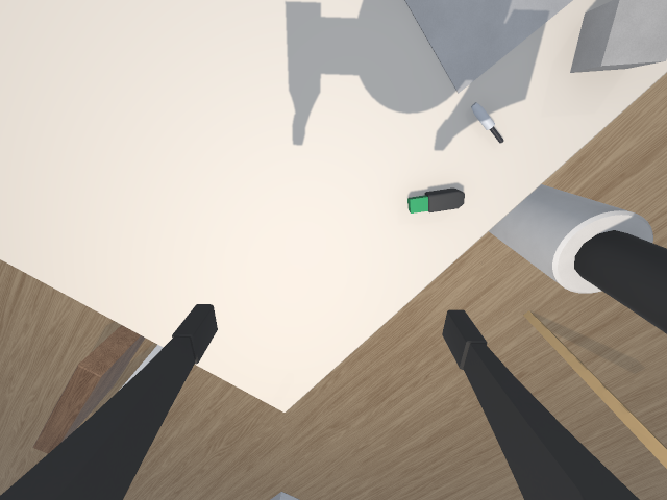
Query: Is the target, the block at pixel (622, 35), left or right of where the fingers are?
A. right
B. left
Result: A
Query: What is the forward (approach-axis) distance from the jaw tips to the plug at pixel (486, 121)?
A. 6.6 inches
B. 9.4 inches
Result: A
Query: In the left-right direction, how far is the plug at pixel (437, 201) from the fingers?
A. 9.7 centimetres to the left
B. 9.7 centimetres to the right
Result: B
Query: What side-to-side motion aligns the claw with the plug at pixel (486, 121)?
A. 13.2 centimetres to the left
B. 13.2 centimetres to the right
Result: B
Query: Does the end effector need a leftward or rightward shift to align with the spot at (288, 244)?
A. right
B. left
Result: B
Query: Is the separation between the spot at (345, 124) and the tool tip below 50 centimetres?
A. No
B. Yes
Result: B
